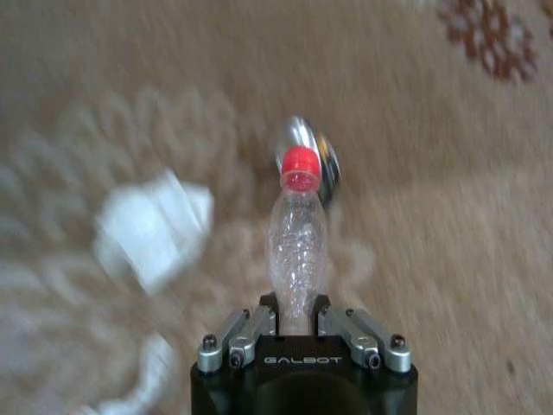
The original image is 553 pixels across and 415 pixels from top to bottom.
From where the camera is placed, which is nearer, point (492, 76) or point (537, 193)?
point (537, 193)

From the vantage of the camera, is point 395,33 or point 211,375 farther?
point 395,33

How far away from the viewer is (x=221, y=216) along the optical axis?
305mm

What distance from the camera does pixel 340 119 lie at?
38.3 cm

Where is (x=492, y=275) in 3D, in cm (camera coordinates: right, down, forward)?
(25.8, 5.8, 33.3)

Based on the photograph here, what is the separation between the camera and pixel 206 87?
365 millimetres

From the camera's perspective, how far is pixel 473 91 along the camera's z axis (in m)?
0.45

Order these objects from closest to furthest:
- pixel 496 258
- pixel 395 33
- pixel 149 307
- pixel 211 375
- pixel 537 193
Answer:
pixel 211 375 < pixel 149 307 < pixel 496 258 < pixel 537 193 < pixel 395 33

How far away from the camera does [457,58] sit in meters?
0.48

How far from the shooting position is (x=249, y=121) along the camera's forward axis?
35.7 cm

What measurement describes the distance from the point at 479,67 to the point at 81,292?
0.62 metres

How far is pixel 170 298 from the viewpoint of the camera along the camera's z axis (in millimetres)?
265

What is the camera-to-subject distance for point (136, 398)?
23.1 cm

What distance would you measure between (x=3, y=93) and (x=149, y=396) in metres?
0.31

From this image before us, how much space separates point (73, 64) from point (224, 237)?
258 millimetres

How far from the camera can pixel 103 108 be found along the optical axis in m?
0.33

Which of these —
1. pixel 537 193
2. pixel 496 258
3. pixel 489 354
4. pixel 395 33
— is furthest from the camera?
pixel 395 33

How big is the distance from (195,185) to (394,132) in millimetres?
275

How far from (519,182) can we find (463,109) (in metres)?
0.11

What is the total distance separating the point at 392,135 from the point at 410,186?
2.46 inches

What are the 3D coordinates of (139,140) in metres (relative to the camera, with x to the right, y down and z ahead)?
(-0.161, -0.062, 0.321)

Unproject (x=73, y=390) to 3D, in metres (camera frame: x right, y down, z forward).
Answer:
(-0.170, 0.111, 0.229)

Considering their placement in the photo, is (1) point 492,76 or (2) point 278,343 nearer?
(2) point 278,343
